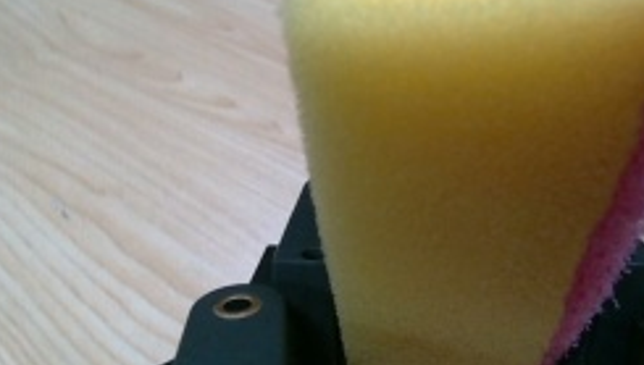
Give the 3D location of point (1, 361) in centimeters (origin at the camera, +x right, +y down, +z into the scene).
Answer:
(-13.2, 7.5, 25.4)

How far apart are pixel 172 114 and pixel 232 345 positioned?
1.036ft

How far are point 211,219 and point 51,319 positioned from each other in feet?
0.272

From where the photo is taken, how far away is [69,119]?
1.206 ft

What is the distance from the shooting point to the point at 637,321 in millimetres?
72

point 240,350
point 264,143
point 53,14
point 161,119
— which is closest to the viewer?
point 240,350

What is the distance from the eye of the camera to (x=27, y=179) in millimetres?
333

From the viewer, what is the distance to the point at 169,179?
1.063 ft

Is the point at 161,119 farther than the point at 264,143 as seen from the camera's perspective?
Yes

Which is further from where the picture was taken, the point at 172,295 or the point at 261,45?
the point at 261,45

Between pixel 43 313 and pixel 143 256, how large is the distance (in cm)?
4.8

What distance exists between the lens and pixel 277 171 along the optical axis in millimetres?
322

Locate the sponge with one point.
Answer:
(484,145)

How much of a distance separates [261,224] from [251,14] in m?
0.213

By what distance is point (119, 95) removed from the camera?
15.03 inches

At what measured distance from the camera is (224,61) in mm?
402

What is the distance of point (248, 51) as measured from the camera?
0.410 m

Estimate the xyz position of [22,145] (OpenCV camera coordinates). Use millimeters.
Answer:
(-171, -21, 354)
